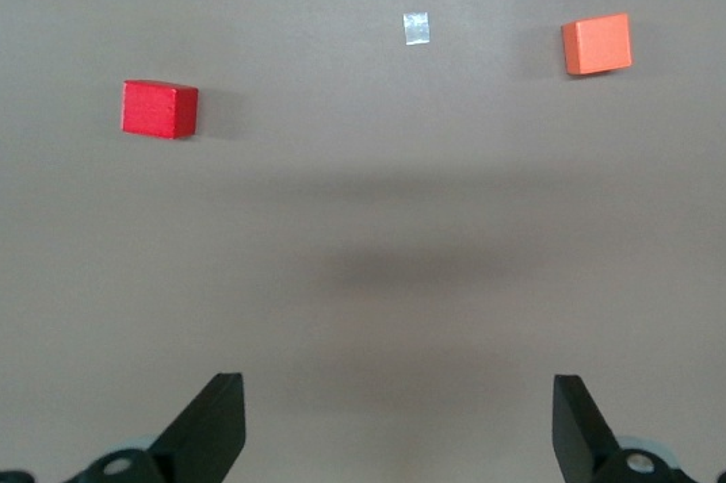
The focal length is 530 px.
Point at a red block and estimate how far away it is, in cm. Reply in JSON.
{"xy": [160, 108], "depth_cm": 49.6}
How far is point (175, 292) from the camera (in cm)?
58.9
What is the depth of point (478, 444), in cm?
63.7
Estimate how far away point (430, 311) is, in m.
0.600
